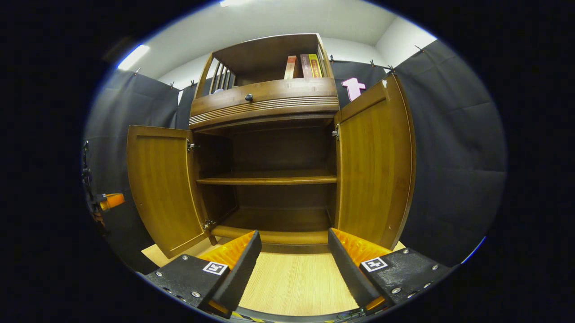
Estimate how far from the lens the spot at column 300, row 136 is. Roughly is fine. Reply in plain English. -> About 85 centimeters.
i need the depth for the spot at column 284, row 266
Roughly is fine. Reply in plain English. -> Looks like 44 centimeters.
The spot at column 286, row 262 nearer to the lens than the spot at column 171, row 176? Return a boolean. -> false
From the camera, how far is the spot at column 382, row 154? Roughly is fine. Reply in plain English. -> I'd estimate 20 centimeters.
